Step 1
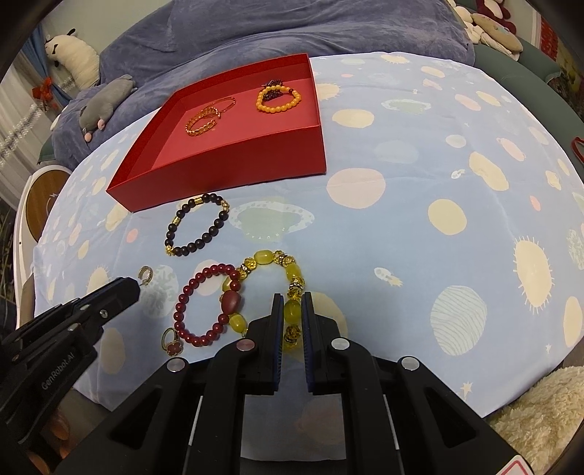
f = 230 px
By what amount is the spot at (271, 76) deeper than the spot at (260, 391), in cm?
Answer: 22.6
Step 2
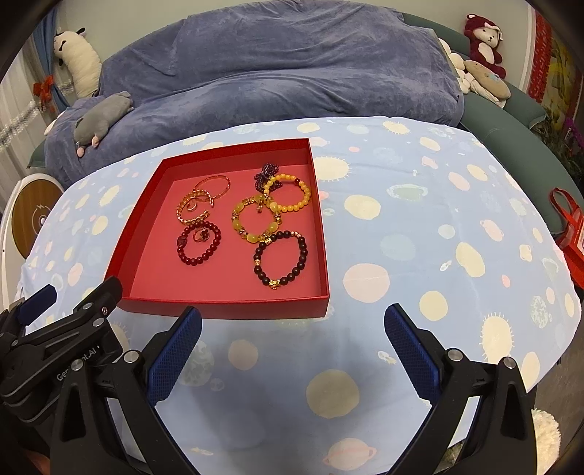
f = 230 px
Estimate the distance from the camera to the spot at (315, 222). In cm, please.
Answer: 26.9
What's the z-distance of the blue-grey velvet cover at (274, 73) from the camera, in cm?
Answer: 83.7
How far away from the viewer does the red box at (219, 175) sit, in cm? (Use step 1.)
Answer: 18.9
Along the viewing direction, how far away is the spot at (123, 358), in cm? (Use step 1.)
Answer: 14.9
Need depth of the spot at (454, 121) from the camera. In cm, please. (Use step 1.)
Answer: 19.7
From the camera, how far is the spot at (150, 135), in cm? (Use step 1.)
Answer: 25.6
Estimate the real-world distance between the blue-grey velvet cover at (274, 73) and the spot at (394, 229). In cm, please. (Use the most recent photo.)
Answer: 100.2
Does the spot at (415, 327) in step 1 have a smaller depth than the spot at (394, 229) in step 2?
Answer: yes
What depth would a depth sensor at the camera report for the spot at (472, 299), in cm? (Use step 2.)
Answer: 19.5
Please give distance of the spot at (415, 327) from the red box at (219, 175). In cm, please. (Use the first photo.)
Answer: 19.5
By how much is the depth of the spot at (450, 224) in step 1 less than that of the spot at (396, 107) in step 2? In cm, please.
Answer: 62.3
